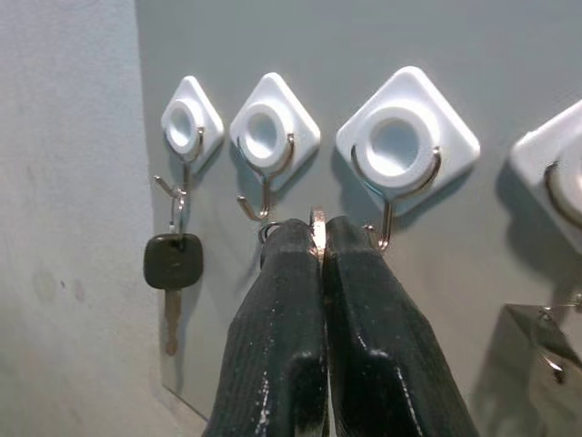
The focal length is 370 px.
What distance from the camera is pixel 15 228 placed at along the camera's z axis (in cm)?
46.6

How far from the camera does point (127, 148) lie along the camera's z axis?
0.825ft

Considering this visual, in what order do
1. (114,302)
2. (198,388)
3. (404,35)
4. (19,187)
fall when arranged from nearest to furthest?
(404,35), (198,388), (114,302), (19,187)

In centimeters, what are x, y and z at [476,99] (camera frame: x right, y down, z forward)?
(5.5, -3.4, 10.9)

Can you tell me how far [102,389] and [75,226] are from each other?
169 mm

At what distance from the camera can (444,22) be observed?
0.363 ft

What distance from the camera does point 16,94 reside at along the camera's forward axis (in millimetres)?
378

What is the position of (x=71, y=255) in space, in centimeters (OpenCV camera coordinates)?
(-21.4, 4.1, 35.7)

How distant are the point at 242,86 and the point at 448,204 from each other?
10.2cm

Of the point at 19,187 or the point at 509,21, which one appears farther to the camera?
the point at 19,187

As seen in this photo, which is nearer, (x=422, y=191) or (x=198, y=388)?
(x=422, y=191)

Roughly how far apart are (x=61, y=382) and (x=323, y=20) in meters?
0.528

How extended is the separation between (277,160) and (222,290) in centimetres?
8.8

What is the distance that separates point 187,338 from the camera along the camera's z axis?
0.779 feet

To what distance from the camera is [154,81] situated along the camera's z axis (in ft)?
0.700

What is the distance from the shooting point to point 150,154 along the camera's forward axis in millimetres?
231

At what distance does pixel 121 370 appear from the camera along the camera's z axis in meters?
0.328

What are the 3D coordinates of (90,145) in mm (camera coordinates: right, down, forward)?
(-158, -53, 288)

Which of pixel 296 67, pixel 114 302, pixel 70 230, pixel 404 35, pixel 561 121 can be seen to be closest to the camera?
pixel 561 121

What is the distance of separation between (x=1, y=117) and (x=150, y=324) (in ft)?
1.103

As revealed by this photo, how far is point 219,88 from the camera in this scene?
0.176 meters

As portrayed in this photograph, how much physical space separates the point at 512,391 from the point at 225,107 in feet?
0.522

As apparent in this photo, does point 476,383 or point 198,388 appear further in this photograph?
point 198,388
